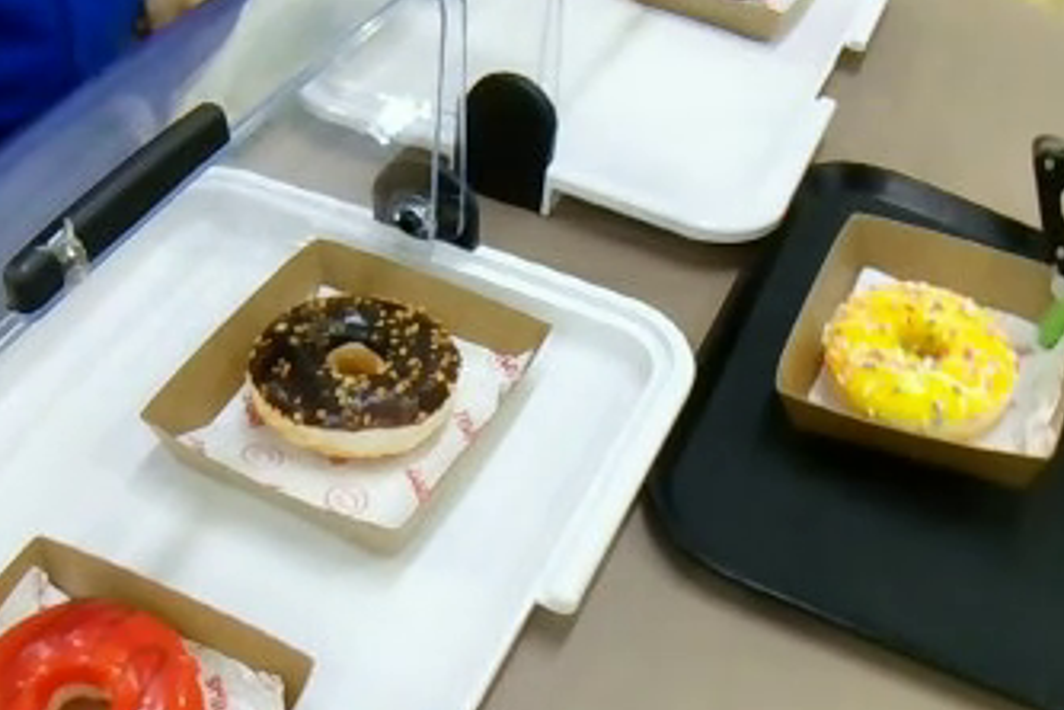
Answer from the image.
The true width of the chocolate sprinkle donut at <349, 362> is 9.4 cm.
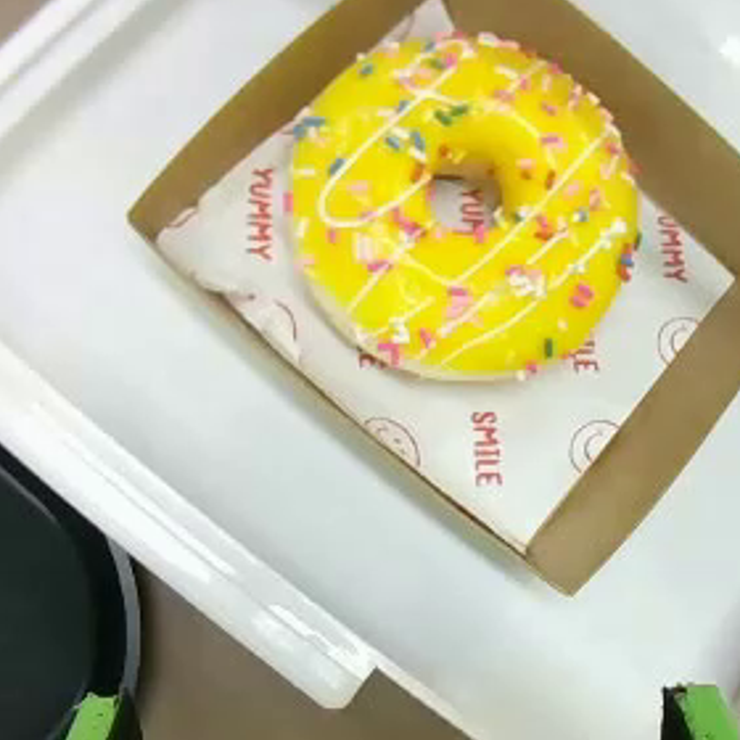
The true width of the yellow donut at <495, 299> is 8.7 cm.
